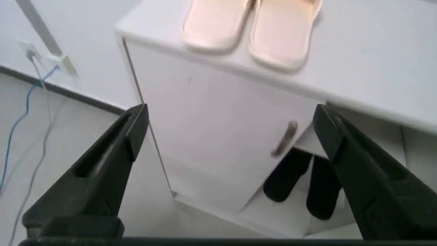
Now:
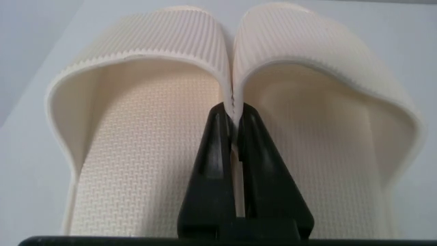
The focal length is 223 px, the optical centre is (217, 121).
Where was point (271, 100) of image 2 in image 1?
out of view
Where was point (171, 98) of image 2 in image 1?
out of view
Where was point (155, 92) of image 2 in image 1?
out of view
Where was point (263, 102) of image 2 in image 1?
out of view
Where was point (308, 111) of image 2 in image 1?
out of view
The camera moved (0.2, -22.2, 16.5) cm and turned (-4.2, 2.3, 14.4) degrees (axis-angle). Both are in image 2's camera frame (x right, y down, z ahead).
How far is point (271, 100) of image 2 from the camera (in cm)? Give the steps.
Same point in image 1: out of view, so can't triangulate
Depth ≈ 14.4 cm
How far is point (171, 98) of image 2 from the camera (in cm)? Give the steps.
Same point in image 1: out of view, so can't triangulate
Depth ≈ 14.2 cm
